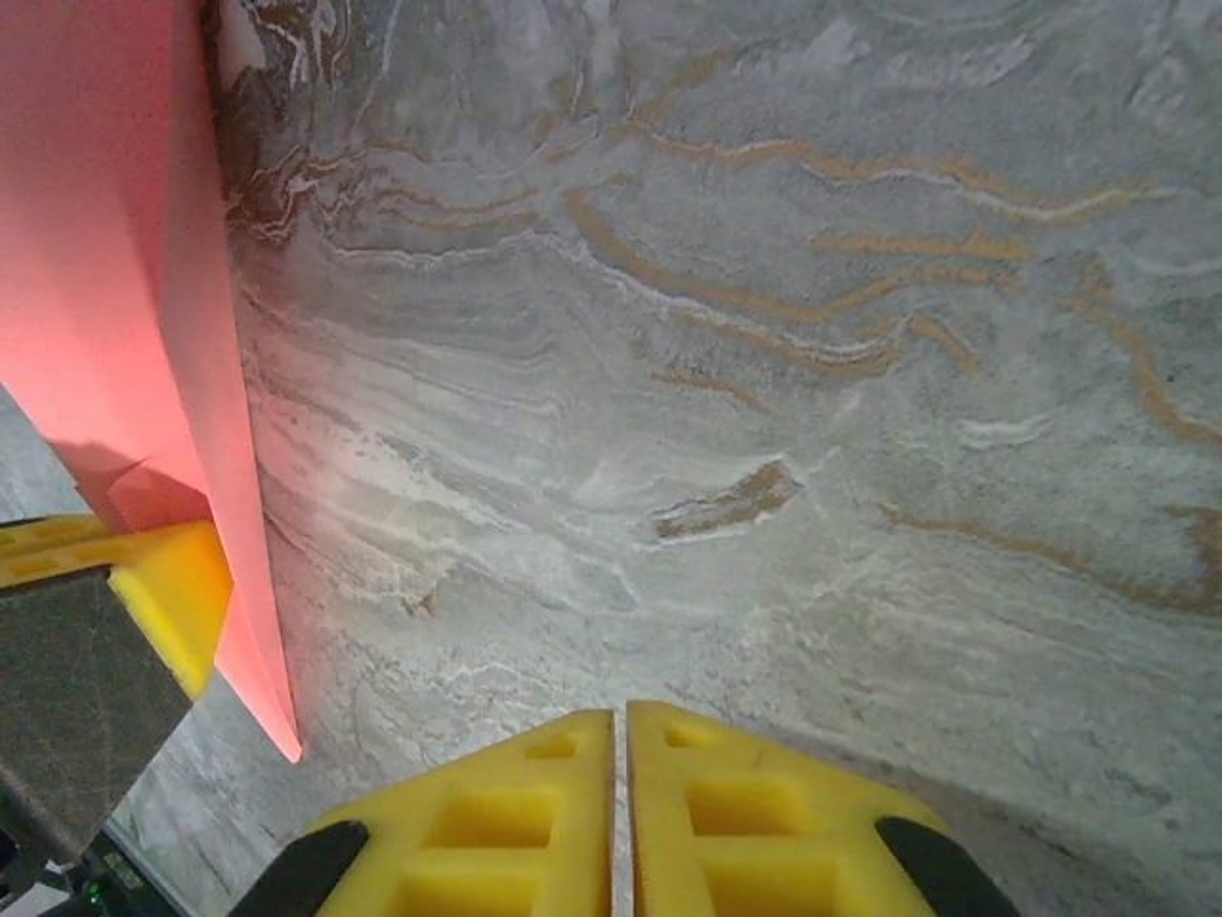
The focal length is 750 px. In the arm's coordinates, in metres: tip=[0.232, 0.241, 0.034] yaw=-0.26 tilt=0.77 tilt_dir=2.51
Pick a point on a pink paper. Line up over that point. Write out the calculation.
Pink paper: pixel (121, 363)
Where the gripper would land: (714, 682)
Offset right in the picture ≈ -0.134 m
Offset up in the picture ≈ 0.045 m
Picture right, in the arm's axes = (cos(yaw), sin(yaw)) = (cos(-0.26), sin(-0.26)) = (0.966, -0.257)
Picture up, in the arm's axes = (-sin(yaw), cos(yaw)) = (0.257, 0.966)
Move = offset right × picture right + offset up × picture up = -0.134 × (0.966, -0.257) + 0.045 × (0.257, 0.966) = (-0.118, 0.078) m
New position = tip + move = (0.232, 0.241) + (-0.118, 0.078) = (0.114, 0.319) m
Distance to move = √((-0.118)² + 0.078²) = 0.141 m
Lined up already (within 0.02 m)? 0.141 ≥ 0.02, so no
